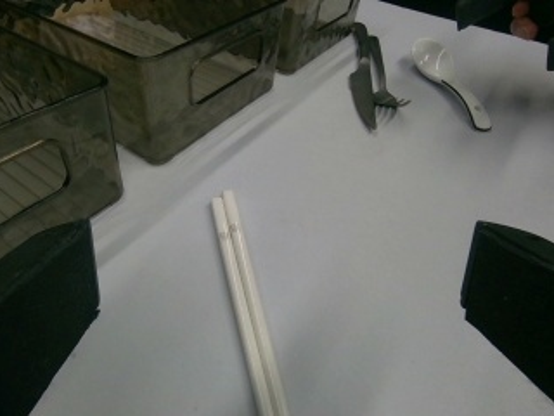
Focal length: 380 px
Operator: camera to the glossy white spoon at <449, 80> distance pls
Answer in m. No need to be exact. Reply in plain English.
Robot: The glossy white spoon at <449, 80> is at a depth of 0.37 m.
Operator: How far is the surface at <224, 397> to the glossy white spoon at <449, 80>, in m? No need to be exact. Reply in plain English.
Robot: The real-world distance between the surface at <224, 397> and the glossy white spoon at <449, 80> is approximately 0.35 m.
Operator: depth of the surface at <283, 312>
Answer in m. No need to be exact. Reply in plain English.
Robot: From the lens, the surface at <283, 312> is about 0.19 m away.
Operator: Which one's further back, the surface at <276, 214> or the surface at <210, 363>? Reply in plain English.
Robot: Of the surface at <276, 214> and the surface at <210, 363>, the one farther from the camera is the surface at <276, 214>.
